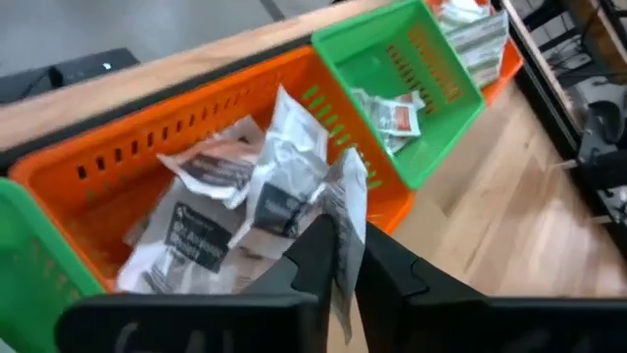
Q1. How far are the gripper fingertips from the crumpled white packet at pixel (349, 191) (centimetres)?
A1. ~2.2 centimetres

